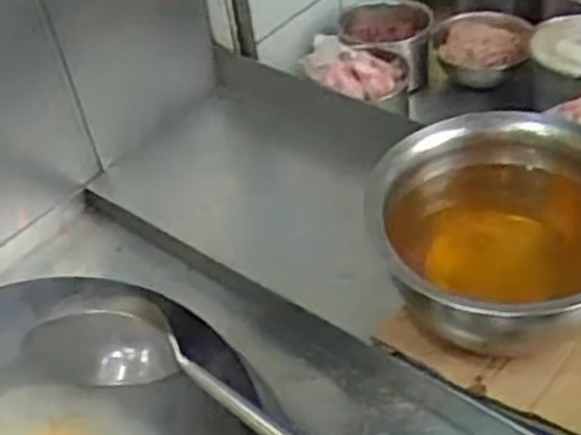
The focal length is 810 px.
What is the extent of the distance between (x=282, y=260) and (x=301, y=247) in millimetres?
29

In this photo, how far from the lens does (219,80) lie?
1.267 meters

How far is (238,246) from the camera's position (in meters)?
1.026

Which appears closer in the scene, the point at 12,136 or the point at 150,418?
the point at 150,418

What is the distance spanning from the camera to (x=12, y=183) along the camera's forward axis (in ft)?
3.699

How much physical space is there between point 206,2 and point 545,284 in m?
0.649

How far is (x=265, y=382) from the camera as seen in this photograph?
96.2cm

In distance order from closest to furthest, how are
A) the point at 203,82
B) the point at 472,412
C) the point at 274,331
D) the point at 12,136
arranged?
the point at 472,412 → the point at 274,331 → the point at 12,136 → the point at 203,82

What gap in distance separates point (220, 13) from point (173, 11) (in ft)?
0.255

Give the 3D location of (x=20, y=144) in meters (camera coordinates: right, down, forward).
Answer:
(-0.371, -0.101, 1.128)

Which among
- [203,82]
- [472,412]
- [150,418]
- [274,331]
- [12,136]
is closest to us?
[150,418]

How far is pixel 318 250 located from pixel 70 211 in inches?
14.59

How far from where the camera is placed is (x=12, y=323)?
2.647ft

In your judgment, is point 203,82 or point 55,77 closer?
point 55,77

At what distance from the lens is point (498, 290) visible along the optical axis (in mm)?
941

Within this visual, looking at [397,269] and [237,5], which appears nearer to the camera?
[397,269]

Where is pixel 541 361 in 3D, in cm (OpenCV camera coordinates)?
(26.9, 15.5, 85.6)

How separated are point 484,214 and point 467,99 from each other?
35.9cm

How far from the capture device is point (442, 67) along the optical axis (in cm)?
128.0

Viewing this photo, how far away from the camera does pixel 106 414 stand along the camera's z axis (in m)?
0.786

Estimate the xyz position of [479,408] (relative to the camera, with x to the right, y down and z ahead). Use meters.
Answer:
(0.200, 0.202, 0.849)

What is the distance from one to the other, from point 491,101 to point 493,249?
0.405 meters

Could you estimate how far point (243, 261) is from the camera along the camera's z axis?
1.021 meters
